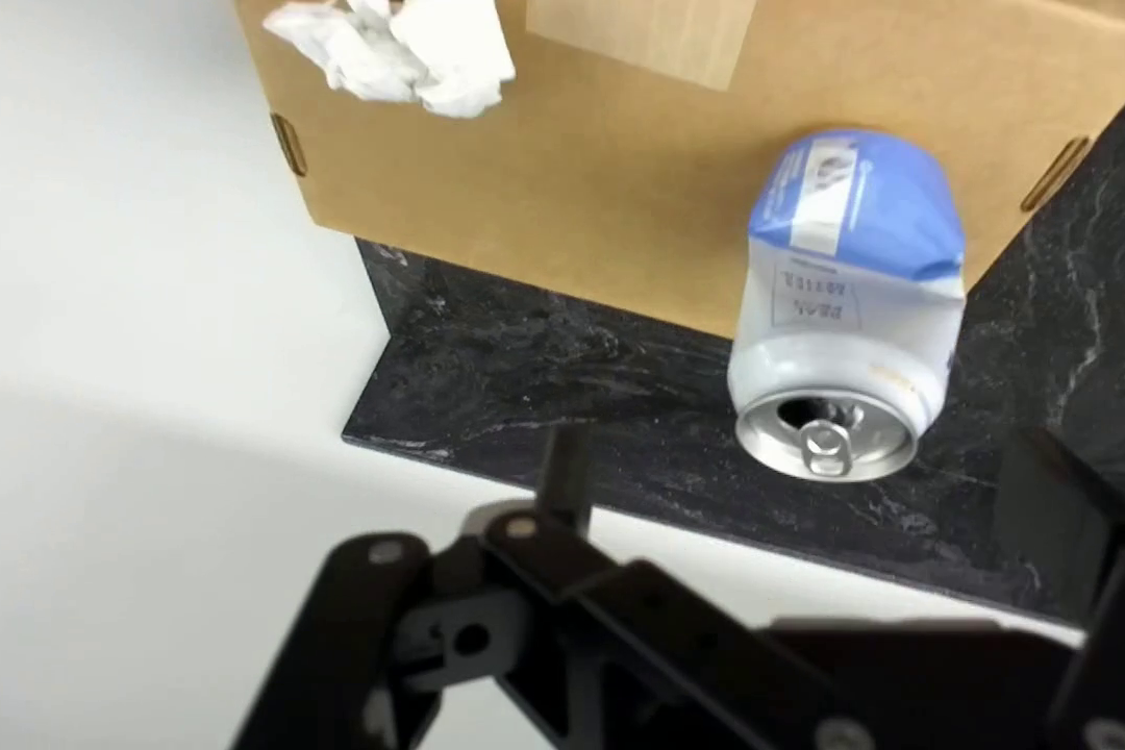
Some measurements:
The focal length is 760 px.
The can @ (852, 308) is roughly 69 mm across.
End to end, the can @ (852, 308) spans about 121 mm.
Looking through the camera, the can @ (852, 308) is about 228 mm away.
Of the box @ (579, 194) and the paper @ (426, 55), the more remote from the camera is the box.
